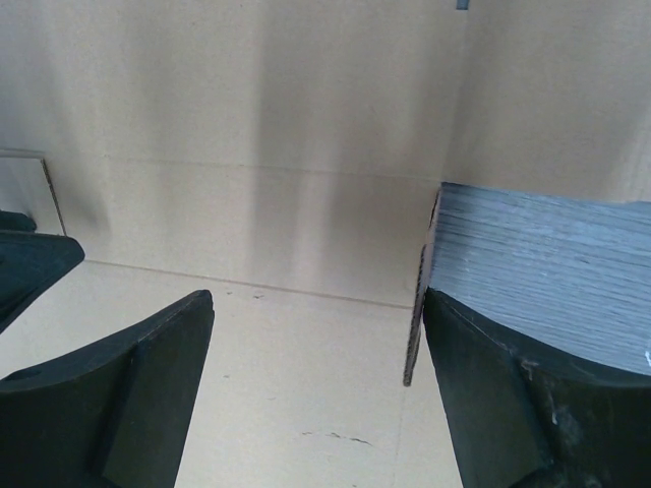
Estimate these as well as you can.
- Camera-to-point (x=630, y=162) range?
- 14.2 centimeters
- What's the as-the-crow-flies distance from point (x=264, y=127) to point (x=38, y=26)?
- 11.5 centimeters
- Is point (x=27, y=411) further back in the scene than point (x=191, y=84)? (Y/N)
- N
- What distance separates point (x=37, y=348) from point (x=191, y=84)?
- 22.8 centimeters
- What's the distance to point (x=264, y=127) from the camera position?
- 17.1 centimeters
